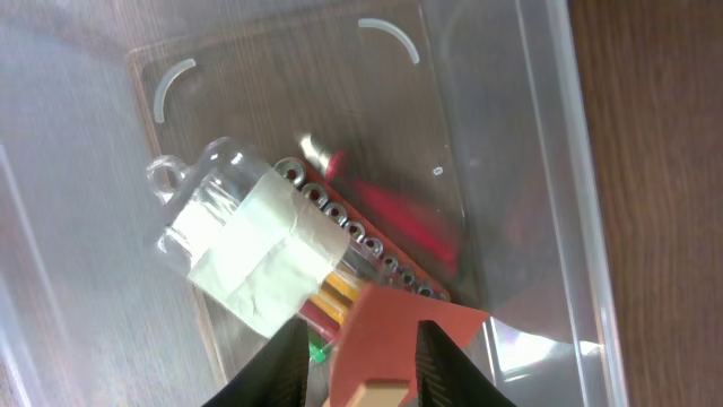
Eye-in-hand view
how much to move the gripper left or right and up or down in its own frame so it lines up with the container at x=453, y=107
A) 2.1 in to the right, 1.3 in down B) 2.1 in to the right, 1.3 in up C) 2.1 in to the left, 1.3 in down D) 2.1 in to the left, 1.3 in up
B) 2.1 in to the right, 1.3 in up
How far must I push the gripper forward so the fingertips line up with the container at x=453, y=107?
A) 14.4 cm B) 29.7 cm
A) 14.4 cm
